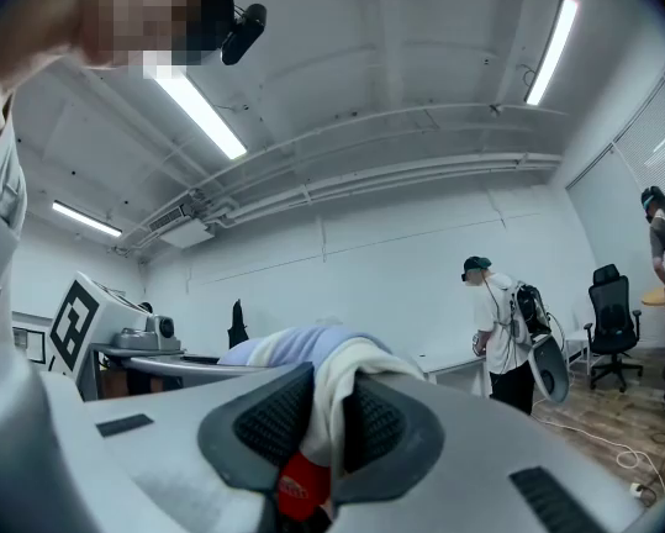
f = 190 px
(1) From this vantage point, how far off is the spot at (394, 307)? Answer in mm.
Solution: 1941 mm
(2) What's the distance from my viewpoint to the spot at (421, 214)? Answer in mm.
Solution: 2149 mm
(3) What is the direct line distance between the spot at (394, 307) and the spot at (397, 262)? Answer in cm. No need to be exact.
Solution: 52 cm
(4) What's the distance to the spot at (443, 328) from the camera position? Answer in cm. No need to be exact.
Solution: 176 cm
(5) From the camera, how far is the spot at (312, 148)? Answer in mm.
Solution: 2274 mm
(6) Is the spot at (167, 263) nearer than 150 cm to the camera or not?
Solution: no
